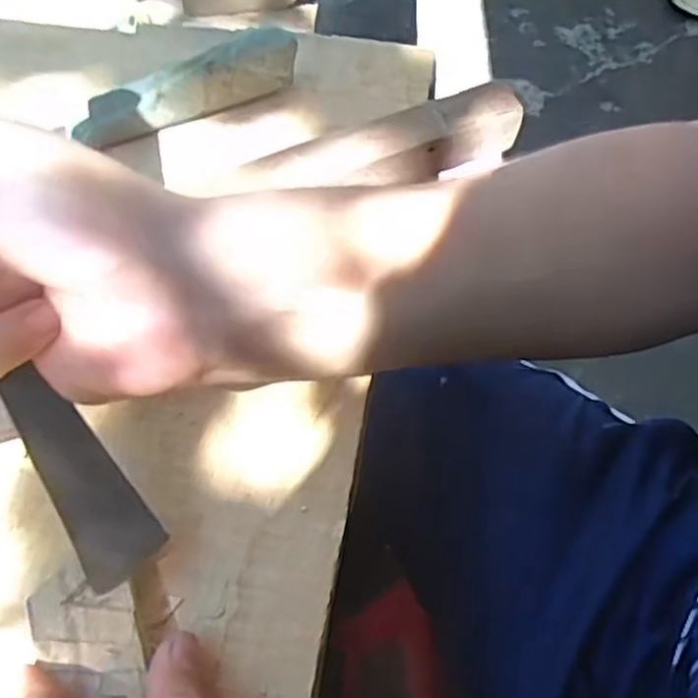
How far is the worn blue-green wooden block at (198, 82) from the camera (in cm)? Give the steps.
Opposite edges: (70, 132), (297, 47)
Real size ≈ 11.7 cm
Size in the image = √((297 − 70)² + (132 − 47)²) = 242 px
Focal length ≈ 700 px
Depth = focal length × real size / size in the image = 700 × 11.7 / 242 = 33.8 cm
